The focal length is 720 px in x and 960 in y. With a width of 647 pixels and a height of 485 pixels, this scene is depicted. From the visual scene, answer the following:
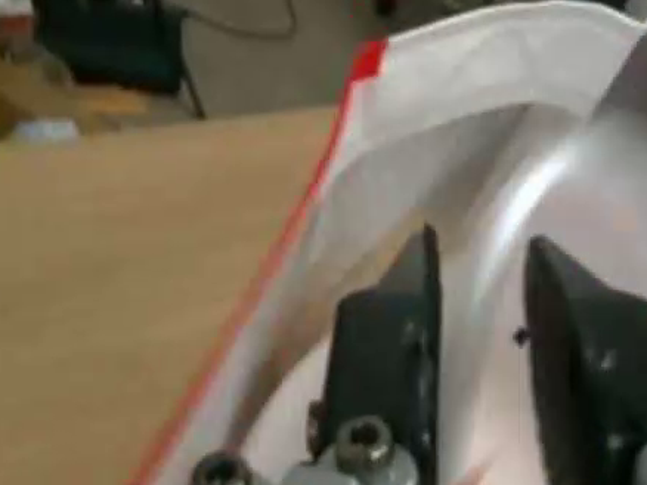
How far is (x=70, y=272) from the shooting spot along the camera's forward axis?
0.516 m

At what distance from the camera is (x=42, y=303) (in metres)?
0.497

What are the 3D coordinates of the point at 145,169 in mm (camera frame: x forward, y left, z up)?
(592, 136, 43)

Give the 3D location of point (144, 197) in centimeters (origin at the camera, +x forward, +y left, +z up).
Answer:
(57.2, 13.3, 2.5)

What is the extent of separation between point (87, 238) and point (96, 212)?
0.023 metres

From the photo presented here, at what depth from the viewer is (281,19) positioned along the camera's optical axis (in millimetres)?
2316

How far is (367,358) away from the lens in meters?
0.107

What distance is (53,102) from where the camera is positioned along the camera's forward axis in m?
1.674

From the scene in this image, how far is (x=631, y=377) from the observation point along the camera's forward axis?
97mm

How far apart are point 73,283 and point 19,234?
0.173 ft

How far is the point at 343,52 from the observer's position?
226.1cm

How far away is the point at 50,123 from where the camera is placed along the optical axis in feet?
5.264

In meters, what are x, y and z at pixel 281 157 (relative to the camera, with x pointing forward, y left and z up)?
(0.627, 0.033, 0.054)

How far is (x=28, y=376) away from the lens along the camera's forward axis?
0.462 meters
